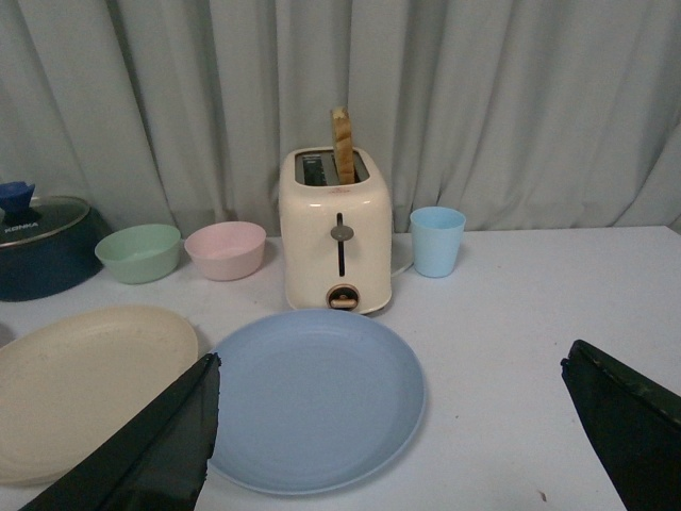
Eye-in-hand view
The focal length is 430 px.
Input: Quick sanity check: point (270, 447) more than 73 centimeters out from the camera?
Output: no
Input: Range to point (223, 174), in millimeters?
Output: 647 millimeters from the camera.
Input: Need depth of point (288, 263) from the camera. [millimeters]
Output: Depth: 504 millimeters.
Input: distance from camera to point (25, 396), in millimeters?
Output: Maybe 425 millimeters.
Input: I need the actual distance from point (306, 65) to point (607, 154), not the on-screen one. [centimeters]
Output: Estimated: 47.7 centimeters.
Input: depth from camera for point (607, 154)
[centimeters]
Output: It's 65.3 centimeters away.
